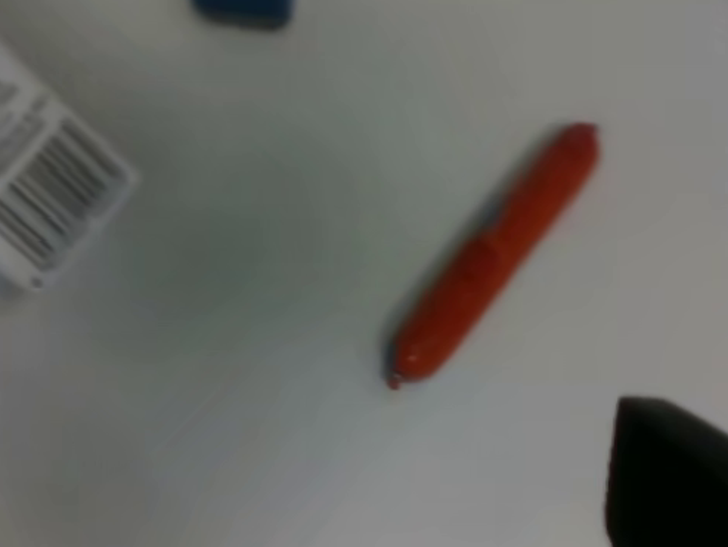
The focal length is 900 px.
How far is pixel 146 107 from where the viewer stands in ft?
1.517

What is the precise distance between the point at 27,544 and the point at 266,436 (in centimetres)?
11.0

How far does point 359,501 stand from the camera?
40.0cm

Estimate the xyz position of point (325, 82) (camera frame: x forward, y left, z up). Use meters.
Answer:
(0.475, 0.020, 0.100)

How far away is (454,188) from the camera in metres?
0.458

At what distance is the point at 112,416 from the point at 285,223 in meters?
0.122

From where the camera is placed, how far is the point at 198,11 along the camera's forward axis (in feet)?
1.547

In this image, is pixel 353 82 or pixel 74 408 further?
pixel 353 82

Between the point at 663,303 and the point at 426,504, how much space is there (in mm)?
154

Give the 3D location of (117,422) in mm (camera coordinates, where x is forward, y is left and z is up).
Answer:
(405, 111, -67)

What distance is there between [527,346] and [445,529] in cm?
9.5

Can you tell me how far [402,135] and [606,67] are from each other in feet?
0.388

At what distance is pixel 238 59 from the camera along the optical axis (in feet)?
1.562

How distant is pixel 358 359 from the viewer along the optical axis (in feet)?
1.388

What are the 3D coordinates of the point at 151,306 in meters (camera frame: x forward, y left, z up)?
(0.425, 0.100, -0.016)

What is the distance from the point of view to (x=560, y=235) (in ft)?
1.494

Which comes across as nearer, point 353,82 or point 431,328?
point 431,328

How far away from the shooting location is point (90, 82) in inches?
18.30

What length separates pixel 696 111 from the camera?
488mm

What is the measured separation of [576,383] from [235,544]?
17.3 cm
